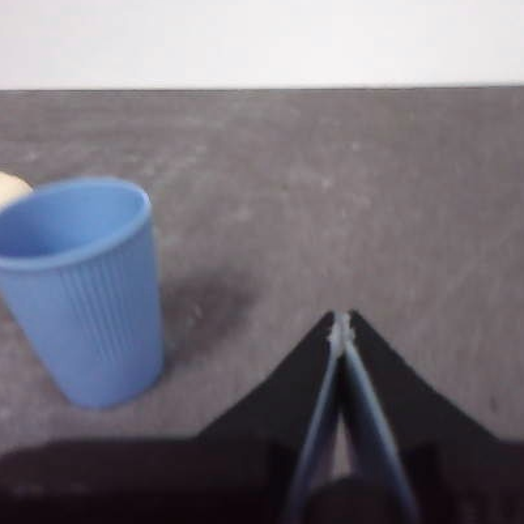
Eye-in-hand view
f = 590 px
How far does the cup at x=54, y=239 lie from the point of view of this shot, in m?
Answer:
about 0.318 metres
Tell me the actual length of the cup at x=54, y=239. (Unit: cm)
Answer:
about 12.0 centimetres
